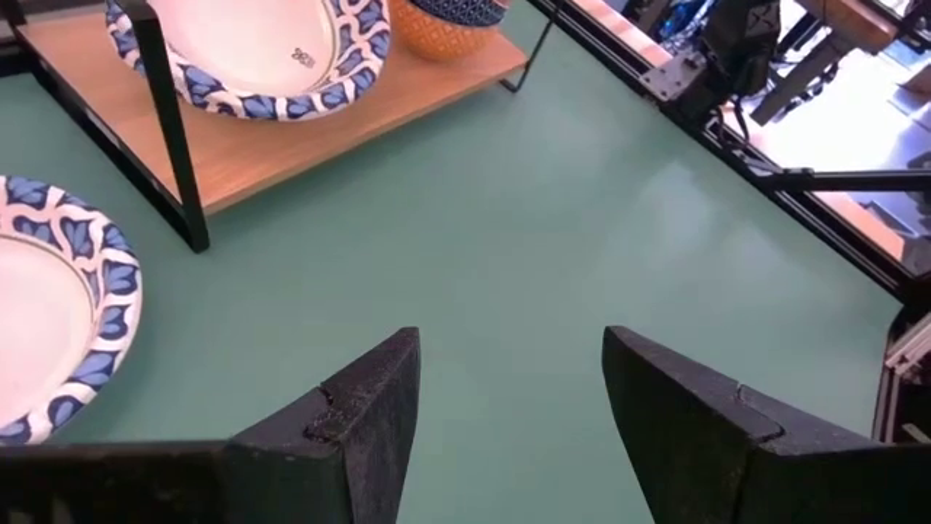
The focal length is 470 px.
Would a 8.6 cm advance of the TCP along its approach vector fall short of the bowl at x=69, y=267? yes
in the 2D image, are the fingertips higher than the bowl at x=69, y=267 no
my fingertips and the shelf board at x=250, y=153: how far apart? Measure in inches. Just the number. 12.0
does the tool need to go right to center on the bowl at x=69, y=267 no
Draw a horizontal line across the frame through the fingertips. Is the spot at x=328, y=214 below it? no
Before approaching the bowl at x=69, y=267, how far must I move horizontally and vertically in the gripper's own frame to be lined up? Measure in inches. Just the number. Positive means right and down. (-10.2, 1.7)
